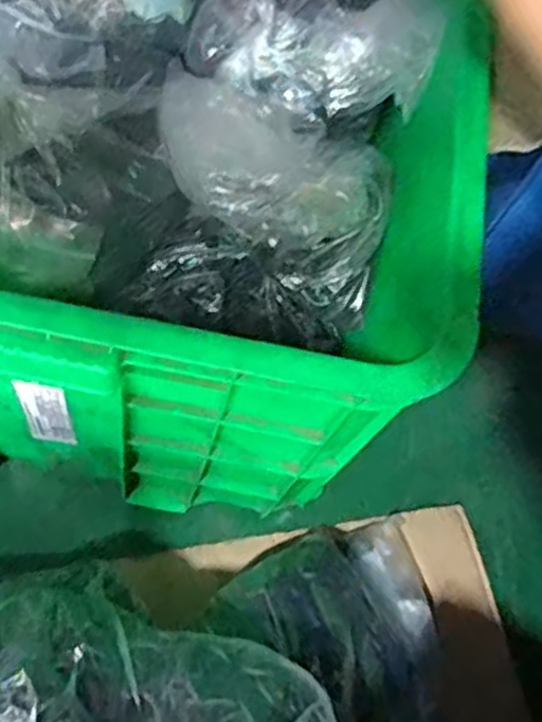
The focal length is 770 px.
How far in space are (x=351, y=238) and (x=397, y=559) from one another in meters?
0.254

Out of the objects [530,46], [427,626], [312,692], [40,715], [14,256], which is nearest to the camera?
[530,46]

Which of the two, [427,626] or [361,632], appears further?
[427,626]

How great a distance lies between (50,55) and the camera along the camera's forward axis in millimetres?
518

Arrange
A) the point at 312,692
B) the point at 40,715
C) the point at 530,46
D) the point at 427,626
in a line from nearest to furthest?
the point at 530,46 → the point at 40,715 → the point at 312,692 → the point at 427,626

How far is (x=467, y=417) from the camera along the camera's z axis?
67.3 cm

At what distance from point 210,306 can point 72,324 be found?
0.219 m

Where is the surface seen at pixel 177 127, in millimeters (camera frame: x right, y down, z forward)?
(-68, -170, 543)

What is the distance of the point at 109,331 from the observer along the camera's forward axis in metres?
0.341

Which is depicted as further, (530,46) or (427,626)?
(427,626)

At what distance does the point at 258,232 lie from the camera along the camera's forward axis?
50.7 centimetres

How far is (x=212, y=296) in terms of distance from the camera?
0.551 metres

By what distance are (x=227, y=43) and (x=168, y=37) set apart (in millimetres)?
44

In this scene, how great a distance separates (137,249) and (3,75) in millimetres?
153

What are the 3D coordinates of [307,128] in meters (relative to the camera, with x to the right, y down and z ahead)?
(0.027, -0.173, 0.564)

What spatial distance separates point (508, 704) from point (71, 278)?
430 millimetres

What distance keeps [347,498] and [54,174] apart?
351 mm

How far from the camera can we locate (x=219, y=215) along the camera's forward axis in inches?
20.13

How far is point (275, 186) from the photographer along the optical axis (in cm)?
51.3

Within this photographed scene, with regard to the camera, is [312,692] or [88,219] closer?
[312,692]

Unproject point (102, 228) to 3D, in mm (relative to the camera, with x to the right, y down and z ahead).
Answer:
(-120, -94, 530)

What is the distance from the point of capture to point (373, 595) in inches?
21.60

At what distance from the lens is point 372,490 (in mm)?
658
